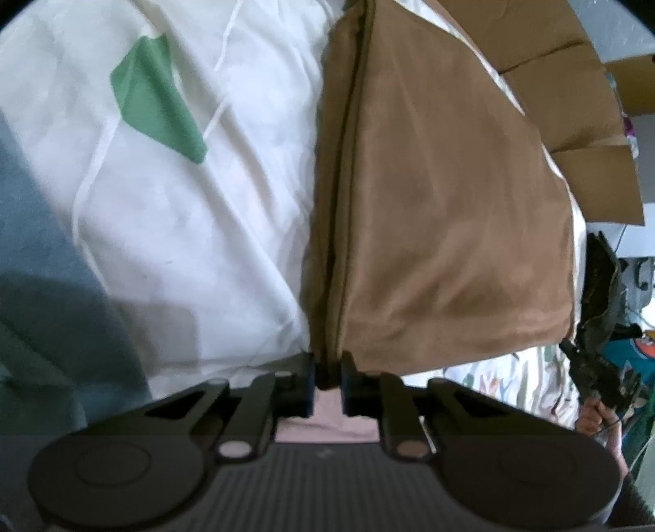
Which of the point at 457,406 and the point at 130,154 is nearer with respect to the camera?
the point at 457,406

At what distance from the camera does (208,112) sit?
0.132 metres

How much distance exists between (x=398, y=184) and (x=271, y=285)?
3.95 inches

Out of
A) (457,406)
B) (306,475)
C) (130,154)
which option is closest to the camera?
(306,475)

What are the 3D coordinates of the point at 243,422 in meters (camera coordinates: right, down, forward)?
(-0.020, 0.035, 0.064)

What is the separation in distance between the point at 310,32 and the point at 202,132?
5.07 inches

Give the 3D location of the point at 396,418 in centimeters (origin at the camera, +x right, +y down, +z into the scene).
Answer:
(1.6, 3.4, 6.6)

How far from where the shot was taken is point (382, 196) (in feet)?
0.576

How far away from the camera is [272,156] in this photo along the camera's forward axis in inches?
6.09

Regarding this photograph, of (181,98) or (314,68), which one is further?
(314,68)

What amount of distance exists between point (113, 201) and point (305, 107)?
126 millimetres

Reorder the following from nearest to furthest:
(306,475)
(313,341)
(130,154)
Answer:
(306,475) < (130,154) < (313,341)

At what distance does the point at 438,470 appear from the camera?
0.045m

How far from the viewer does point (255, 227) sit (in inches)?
5.97

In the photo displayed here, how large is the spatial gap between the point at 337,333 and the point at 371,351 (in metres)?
0.030

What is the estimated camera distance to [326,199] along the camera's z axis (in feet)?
0.559

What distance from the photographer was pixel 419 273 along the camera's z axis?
7.27 inches

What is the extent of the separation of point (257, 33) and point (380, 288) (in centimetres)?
18.4

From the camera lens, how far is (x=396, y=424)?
63 millimetres

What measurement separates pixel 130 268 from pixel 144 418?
3.40 inches

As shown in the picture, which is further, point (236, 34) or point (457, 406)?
point (236, 34)

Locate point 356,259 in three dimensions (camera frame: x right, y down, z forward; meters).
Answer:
(0.015, -0.009, 0.158)

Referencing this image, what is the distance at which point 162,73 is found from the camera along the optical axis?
11.4 centimetres
